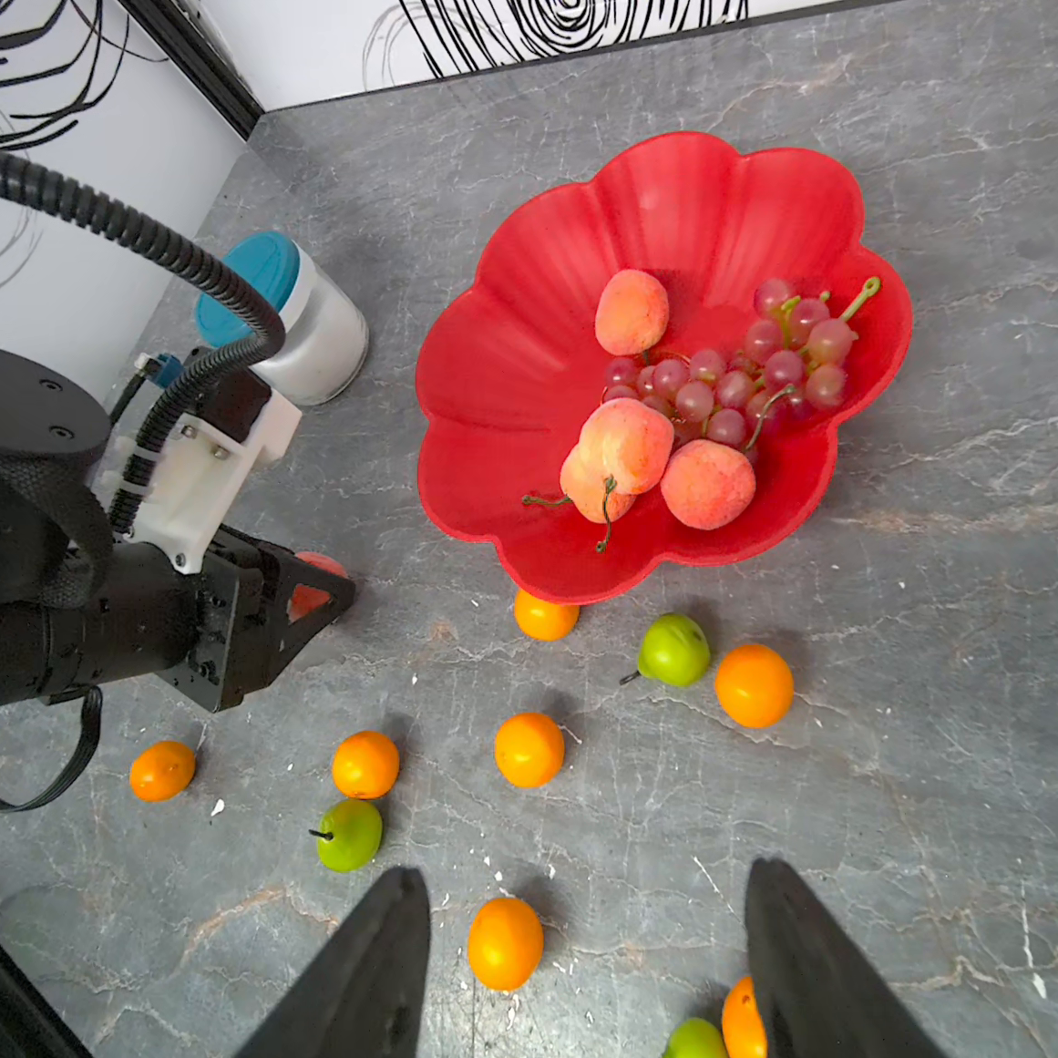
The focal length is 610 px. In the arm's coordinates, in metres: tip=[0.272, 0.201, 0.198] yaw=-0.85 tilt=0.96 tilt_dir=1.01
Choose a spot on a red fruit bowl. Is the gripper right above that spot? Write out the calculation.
Red fruit bowl: at (673, 208)
Where the gripper would land: (751, 860)
Gap right in the image ≈ 0.001 m
Gap up in the image ≈ 0.317 m
Image right, in the arm's axes = (cos(yaw), sin(yaw)) = (cos(-0.85), sin(-0.85)) = (0.660, -0.751)
Image up, in the arm's axes = (-sin(yaw), cos(yaw)) = (0.751, 0.660)
Move = gap right × image right + gap up × image up = 0.001 × (0.660, -0.751) + 0.317 × (0.751, 0.660) = (0.239, 0.208) m
Goal = tip + move = (0.272, 0.201) + (0.239, 0.208) = (0.511, 0.409) m
Distance to move = √(0.239² + 0.208²) = 0.317 m
Lined up (within 0.02 m)? 0.317 ≥ 0.02, so no
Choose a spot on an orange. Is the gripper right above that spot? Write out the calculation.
Orange: at (503, 941)
Where the gripper would land: (751, 860)
Gap right in the image ≈ -0.100 m
Gap up in the image ≈ -0.027 m
Image right, in the arm's axes = (cos(yaw), sin(yaw)) = (cos(-0.85), sin(-0.85)) = (0.660, -0.751)
Image up, in the arm's axes = (-sin(yaw), cos(yaw)) = (0.751, 0.660)
Move = gap right × image right + gap up × image up = -0.100 × (0.660, -0.751) + (-0.027) × (0.751, 0.660) = (-0.086, 0.057) m
Goal = tip + move = (0.272, 0.201) + (-0.086, 0.057) = (0.186, 0.258) m
Distance to move = √((-0.086)² + 0.057²) = 0.103 m
Lined up (within 0.02 m)? 0.103 ≥ 0.02, so no
